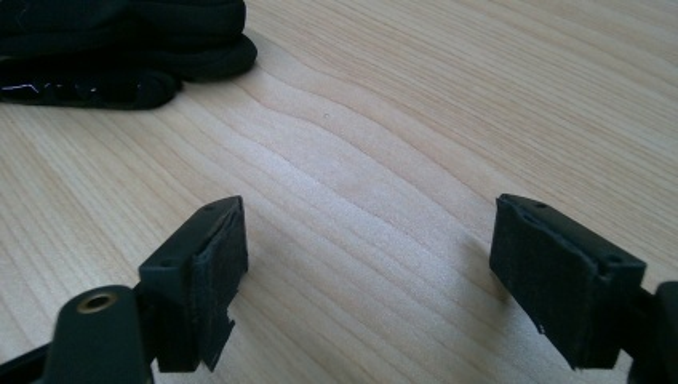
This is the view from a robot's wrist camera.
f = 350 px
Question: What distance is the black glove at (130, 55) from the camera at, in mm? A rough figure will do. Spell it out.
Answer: one hundred thirty-one millimetres

